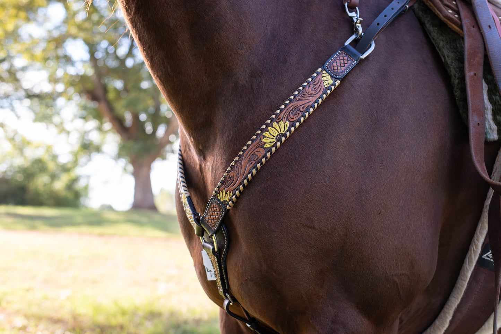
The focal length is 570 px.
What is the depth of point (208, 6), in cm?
112.1
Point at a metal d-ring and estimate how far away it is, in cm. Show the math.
Position in the image: (366, 51)
Endpoints: (348, 38), (371, 51)
Size in pixels = sqrt((371 - 348)^2 + (51 - 38)^2) = 26 px
Actual size ≈ 5.3 cm
Depth = focal length * actual size / size in pixels = 570 * 5.3 / 26 = 116.2 cm
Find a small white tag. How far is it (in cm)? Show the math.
Position in the image: (208, 266)
Endpoints: (203, 249), (212, 280)
Size in pixels = sqrt((212 - 203)^2 + (280 - 249)^2) = 32 px
Actual size ≈ 6.9 cm
Depth = focal length * actual size / size in pixels = 570 * 6.9 / 32 = 122.9 cm
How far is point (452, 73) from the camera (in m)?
1.17
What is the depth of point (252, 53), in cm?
113.7
